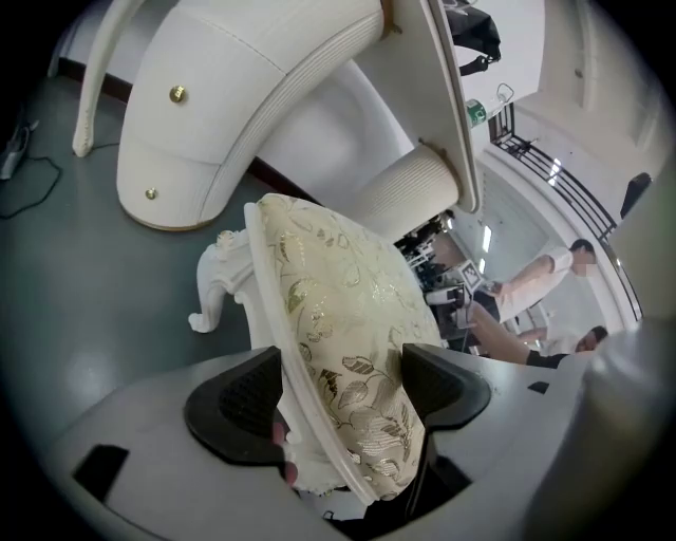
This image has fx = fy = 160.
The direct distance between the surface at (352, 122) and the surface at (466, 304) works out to 35 inches.
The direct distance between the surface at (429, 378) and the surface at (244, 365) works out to 4 inches.
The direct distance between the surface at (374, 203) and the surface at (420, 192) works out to 7 inches.
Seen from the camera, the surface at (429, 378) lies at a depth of 3 inches.
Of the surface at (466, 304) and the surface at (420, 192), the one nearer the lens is the surface at (466, 304).
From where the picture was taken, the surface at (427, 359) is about 3 inches away.
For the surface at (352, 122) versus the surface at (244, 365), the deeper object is the surface at (352, 122).
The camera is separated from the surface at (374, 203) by 23 inches.
